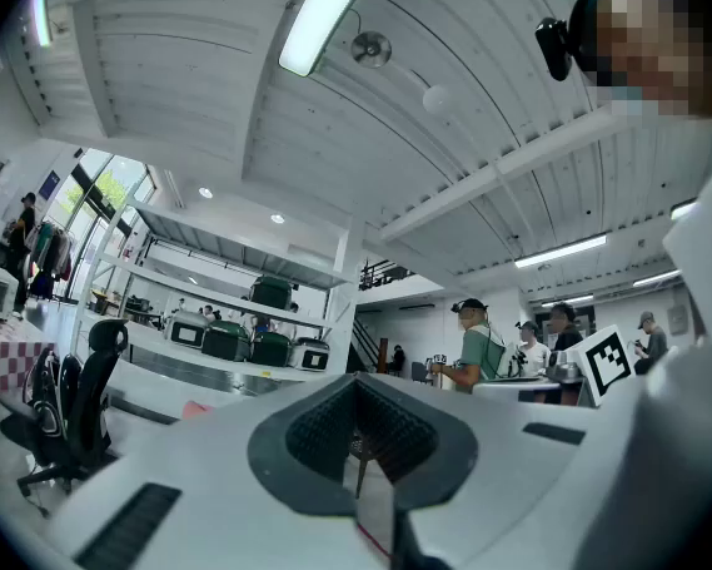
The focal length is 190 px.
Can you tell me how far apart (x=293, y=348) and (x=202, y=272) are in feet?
18.276

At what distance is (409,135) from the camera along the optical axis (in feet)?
4.015

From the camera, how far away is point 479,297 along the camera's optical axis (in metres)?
3.835

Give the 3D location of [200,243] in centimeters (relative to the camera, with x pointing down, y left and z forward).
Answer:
(-34.8, 134.8, 133.4)

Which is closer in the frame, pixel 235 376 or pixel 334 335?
pixel 334 335

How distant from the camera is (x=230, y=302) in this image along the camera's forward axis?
107.2cm

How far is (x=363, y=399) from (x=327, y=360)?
5.146ft

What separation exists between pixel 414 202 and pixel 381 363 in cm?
385.2

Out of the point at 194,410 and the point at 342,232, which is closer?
the point at 194,410

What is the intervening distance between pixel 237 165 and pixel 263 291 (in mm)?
1307

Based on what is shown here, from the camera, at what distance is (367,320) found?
596.1cm

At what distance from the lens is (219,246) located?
132.5cm

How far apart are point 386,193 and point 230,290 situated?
218.86 inches

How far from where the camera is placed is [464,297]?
410.1 cm

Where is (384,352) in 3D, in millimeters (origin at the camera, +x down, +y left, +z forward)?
(1689, -719, 4563)

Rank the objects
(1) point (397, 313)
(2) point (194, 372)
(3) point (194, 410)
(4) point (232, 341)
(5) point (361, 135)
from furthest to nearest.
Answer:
(1) point (397, 313) > (2) point (194, 372) > (5) point (361, 135) > (4) point (232, 341) > (3) point (194, 410)

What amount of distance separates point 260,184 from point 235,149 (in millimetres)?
506

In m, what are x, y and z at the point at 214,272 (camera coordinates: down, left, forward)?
(-0.358, 4.450, 5.089)

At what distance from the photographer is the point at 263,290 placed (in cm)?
129.1

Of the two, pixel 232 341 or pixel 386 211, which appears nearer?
pixel 232 341

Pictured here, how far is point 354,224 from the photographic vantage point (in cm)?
228.1

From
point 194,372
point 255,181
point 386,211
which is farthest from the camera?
point 194,372

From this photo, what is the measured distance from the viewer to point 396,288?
4601 mm
